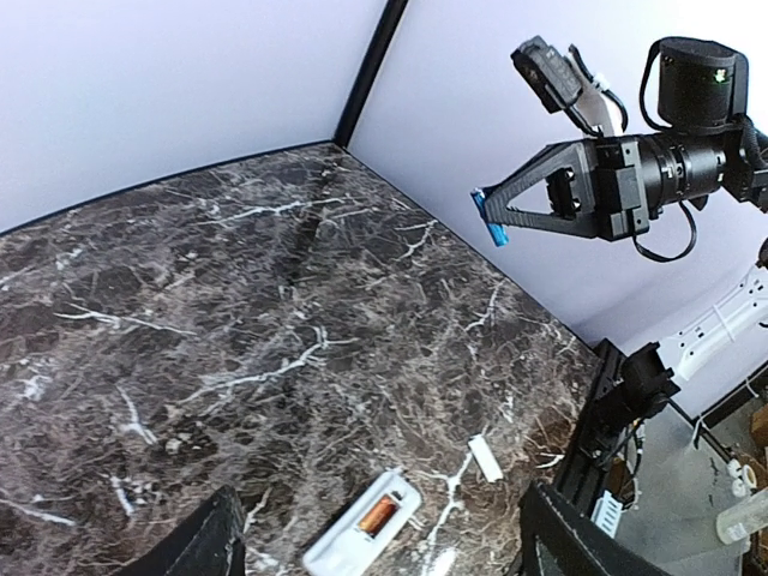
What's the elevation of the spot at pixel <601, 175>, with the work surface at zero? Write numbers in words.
three hundred twenty-nine millimetres
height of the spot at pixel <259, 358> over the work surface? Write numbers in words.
zero millimetres
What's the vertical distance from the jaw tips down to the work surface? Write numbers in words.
two hundred eighty-three millimetres
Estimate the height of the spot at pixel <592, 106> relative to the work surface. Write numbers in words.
three hundred sixty-two millimetres
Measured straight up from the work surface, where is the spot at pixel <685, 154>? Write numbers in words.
three hundred seventy-five millimetres
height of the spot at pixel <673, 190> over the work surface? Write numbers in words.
three hundred forty-eight millimetres
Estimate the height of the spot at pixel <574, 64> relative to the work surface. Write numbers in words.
three hundred eighty millimetres
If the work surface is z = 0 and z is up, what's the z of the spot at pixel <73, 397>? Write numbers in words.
zero millimetres
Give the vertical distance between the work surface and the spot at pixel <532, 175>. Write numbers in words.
three hundred three millimetres
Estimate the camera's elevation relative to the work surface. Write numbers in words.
three hundred seventy-nine millimetres
